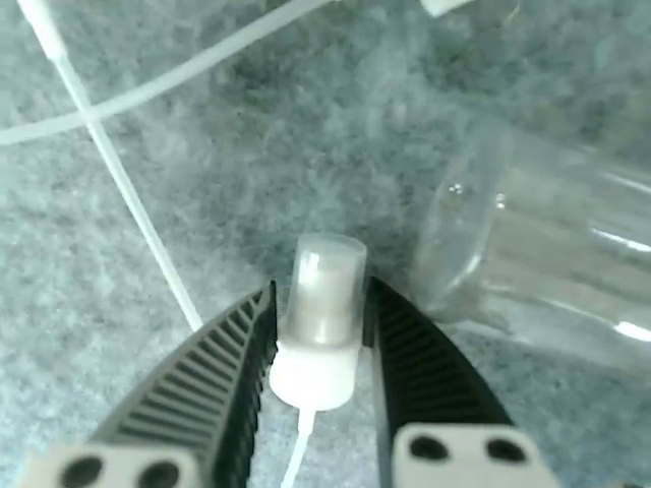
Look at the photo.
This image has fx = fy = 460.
1. Figure out whether point column 559, row 470 or point column 457, row 99 is nearer the camera.
(1) point column 559, row 470 (2) point column 457, row 99
(2) point column 457, row 99
2. farther from camera: point column 604, row 465 or point column 541, row 206?
(1) point column 541, row 206 (2) point column 604, row 465
(2) point column 604, row 465
3. What's the range from the camera to point column 579, row 277?
(1) 12 centimeters (2) 71 centimeters (3) 21 centimeters (4) 39 centimeters
(1) 12 centimeters
